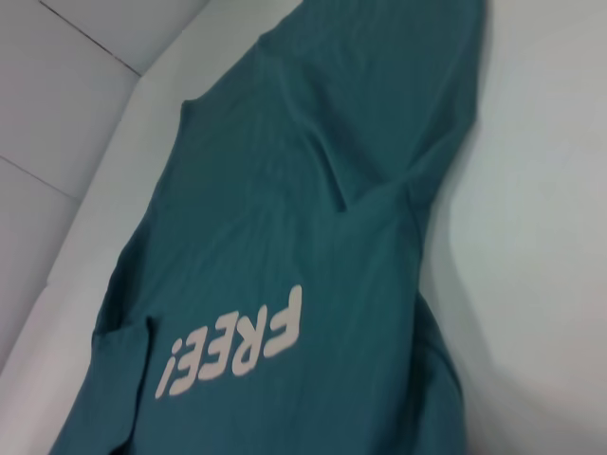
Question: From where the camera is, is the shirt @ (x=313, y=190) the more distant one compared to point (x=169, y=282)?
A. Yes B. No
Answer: B.

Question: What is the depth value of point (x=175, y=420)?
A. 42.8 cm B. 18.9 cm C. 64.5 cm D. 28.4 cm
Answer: A.

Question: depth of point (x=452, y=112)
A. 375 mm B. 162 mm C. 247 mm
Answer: A.

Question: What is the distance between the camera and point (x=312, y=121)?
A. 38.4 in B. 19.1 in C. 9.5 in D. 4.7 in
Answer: B.

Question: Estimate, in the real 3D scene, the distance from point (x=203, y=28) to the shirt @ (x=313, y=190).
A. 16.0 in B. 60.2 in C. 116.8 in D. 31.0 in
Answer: D.

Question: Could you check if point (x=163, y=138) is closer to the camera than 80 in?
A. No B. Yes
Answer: B.

